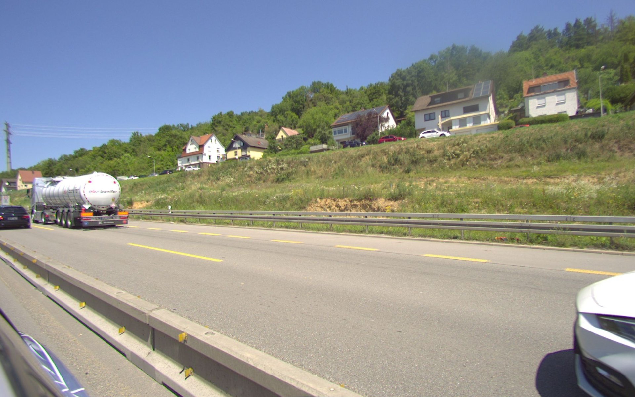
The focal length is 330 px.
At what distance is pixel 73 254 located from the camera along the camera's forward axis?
983 cm

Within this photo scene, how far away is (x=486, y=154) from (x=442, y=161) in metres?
4.32

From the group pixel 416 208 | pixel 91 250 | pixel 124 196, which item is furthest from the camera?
pixel 124 196

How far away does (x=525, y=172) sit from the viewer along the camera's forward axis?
29.0 metres

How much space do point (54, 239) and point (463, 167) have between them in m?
33.8

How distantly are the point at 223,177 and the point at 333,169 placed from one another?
20.1 meters

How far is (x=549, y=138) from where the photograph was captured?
32297 mm

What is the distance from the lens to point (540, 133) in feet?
114

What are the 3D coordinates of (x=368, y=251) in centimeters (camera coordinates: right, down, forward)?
(160, 151, 943)

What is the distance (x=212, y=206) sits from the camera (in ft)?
99.5

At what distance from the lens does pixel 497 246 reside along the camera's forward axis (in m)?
10.2

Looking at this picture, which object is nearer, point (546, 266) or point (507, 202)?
point (546, 266)

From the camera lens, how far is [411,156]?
128 feet

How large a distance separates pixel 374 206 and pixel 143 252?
13624 mm

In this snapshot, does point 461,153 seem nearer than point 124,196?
No

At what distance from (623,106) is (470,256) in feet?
242

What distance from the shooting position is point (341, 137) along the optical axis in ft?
237

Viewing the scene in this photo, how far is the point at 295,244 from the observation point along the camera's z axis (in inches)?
450

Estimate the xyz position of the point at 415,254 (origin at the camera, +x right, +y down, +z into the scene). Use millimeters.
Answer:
(2748, 1486, 8832)

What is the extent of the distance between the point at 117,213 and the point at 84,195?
2.08 meters

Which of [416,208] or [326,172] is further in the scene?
[326,172]

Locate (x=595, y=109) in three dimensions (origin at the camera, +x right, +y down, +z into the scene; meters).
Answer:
(43.37, -13.09, 50.63)

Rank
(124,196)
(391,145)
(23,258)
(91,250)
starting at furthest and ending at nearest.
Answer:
(391,145) → (124,196) → (91,250) → (23,258)
